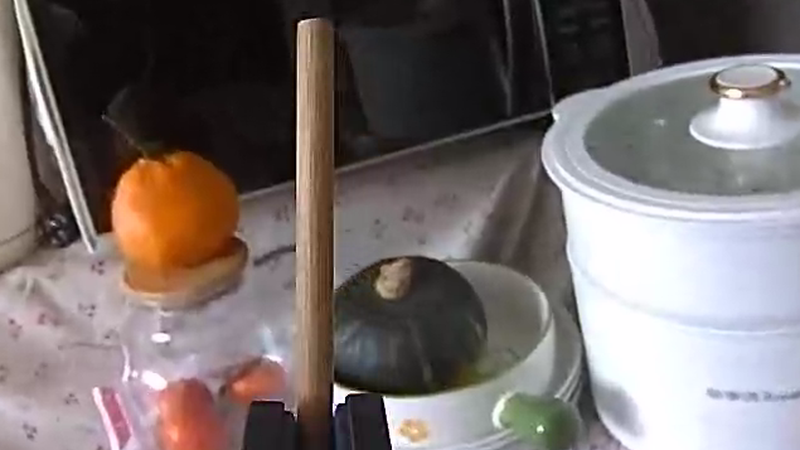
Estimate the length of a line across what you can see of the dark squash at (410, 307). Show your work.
True size: about 8.4 cm
Opposite edges: (410, 256), (410, 395)
Size in pixels = 395 - 256 = 139 px
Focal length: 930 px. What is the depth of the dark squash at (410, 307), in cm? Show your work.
Distance = focal length * true size / size in pixels = 930 * 8.4 / 139 = 56.2 cm
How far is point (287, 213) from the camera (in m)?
0.745
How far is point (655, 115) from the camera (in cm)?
52.2
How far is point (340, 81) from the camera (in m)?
0.709
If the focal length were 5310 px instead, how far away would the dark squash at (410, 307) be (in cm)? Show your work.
Distance = focal length * true size / size in pixels = 5310 * 8.4 / 139 = 320.9 cm
